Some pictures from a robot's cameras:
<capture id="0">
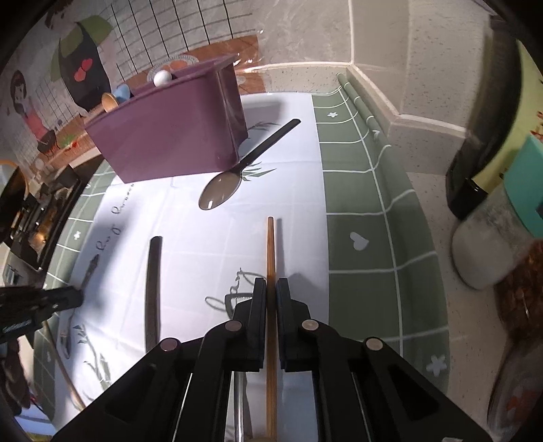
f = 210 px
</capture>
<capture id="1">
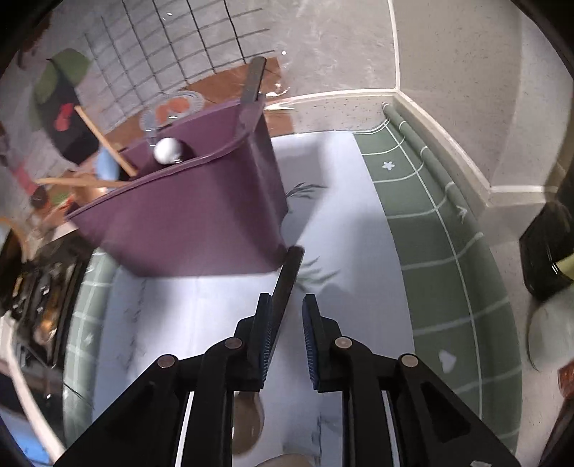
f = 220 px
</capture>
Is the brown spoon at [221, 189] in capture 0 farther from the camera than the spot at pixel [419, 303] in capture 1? yep
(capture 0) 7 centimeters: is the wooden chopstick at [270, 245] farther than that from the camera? yep
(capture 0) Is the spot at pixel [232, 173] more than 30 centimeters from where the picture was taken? nope
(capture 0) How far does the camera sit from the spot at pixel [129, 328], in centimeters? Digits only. 13.0
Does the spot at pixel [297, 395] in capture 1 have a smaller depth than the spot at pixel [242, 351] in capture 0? nope
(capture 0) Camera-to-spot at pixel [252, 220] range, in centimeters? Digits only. 16.8
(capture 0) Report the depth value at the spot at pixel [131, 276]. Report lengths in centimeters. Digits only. 15.7
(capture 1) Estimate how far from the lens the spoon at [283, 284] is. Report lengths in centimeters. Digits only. 15.8
